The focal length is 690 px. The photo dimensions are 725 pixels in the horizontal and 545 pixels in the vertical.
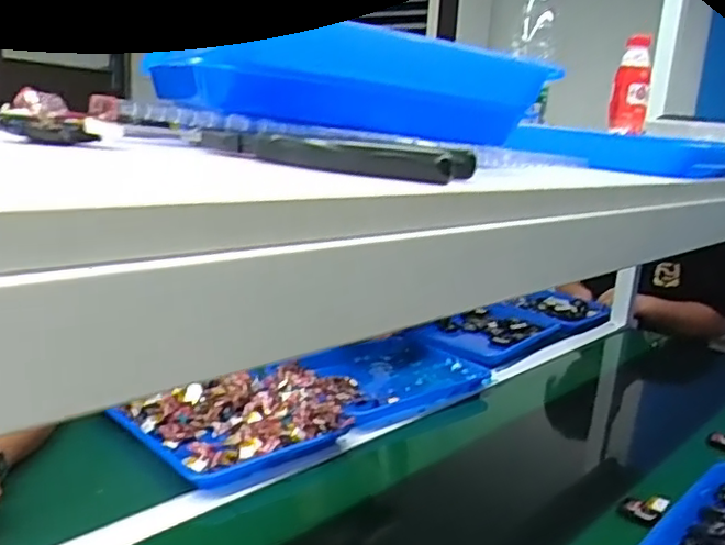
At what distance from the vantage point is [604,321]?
1.650m

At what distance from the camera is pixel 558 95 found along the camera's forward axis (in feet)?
4.560

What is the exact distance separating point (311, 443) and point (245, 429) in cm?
9.0

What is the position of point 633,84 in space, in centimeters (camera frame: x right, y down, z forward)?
(47.7, -33.2, 120.9)

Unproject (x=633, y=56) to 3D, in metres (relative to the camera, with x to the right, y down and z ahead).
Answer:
(0.478, -0.381, 1.210)

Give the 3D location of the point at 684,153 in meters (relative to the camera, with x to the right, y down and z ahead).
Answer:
(0.261, -0.096, 0.556)

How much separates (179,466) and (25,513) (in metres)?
0.168

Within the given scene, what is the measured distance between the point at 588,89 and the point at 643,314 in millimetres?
823

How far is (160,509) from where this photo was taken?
754mm

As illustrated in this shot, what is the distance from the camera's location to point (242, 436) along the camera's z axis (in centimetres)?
88.7

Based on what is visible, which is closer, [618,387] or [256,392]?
[256,392]

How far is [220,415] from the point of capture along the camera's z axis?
96.2 centimetres

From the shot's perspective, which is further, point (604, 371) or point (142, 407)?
point (604, 371)

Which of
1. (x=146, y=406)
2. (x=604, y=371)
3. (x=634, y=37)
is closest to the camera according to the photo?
(x=146, y=406)

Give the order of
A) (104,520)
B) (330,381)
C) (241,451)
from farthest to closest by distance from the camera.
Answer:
1. (330,381)
2. (241,451)
3. (104,520)

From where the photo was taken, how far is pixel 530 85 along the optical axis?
0.453m

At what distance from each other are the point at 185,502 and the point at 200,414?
189 mm

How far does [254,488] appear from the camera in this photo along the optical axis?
82.4 cm

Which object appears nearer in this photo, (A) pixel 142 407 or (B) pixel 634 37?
(A) pixel 142 407

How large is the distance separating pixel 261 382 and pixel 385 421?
197 millimetres

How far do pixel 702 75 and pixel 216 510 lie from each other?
73.73 inches

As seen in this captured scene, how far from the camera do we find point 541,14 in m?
0.931

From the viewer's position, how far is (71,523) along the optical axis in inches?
29.02
